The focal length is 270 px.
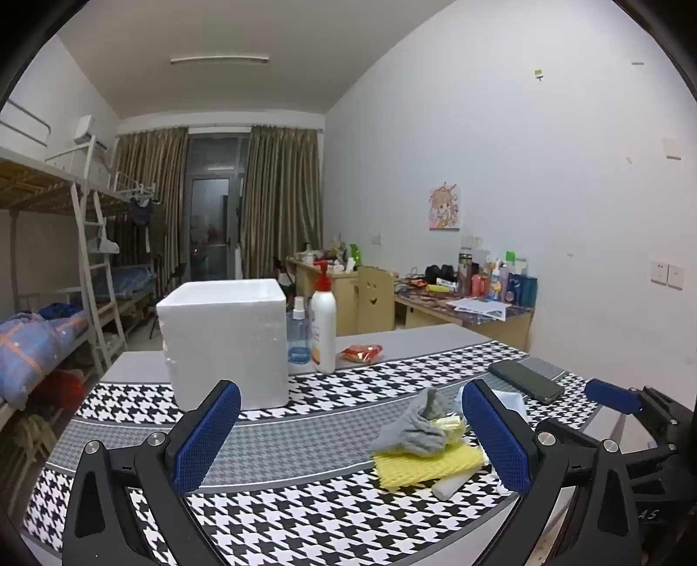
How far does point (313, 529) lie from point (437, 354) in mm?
464

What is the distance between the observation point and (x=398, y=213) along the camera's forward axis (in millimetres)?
2139

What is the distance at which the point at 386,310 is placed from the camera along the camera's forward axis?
4.273 ft

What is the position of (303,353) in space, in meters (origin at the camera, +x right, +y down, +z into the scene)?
(-0.090, 0.098, 0.505)

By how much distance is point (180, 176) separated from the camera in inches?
114.35

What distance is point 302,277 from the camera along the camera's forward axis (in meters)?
2.948

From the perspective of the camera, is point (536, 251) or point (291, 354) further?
point (536, 251)

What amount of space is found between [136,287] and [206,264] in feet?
4.183

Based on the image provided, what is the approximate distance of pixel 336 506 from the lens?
199 millimetres

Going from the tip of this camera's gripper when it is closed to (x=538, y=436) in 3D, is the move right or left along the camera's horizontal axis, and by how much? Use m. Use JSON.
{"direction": "right", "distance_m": 0.062}

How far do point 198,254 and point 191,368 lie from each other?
3824 mm

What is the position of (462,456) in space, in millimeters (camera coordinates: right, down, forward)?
(120, 165, 236)

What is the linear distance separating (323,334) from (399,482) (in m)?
0.287

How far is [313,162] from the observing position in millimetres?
3691

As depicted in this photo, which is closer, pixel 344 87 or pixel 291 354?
pixel 291 354

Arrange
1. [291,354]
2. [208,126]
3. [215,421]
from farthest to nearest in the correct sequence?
[208,126]
[291,354]
[215,421]

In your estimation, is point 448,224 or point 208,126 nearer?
point 448,224

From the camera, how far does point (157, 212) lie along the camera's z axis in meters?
2.634

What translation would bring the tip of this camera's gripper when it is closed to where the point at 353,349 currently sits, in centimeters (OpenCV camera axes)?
(0.7, 5.9, 40.8)

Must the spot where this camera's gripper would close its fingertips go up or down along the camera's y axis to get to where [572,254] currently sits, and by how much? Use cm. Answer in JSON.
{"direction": "up", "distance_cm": 25.6}

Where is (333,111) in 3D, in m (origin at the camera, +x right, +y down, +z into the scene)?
(-0.259, -2.910, 3.308)

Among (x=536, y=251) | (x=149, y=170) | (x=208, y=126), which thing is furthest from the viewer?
(x=208, y=126)

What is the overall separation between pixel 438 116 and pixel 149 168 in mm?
3715

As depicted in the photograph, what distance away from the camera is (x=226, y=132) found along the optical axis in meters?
3.091

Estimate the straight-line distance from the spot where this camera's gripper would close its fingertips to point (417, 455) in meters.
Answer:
0.198

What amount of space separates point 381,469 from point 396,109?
2.642 metres

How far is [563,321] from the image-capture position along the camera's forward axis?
95.7 centimetres
